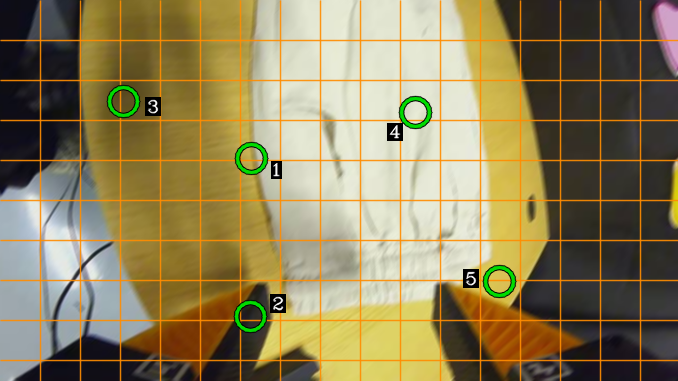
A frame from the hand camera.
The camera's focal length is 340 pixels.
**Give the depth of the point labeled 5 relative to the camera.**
0.431 m.

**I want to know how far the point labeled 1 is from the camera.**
0.183 m.

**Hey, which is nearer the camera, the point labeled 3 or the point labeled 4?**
The point labeled 3.

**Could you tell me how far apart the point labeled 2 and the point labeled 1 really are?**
0.101 m.

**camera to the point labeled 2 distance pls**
0.120 m.

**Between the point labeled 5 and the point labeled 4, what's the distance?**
0.330 m.

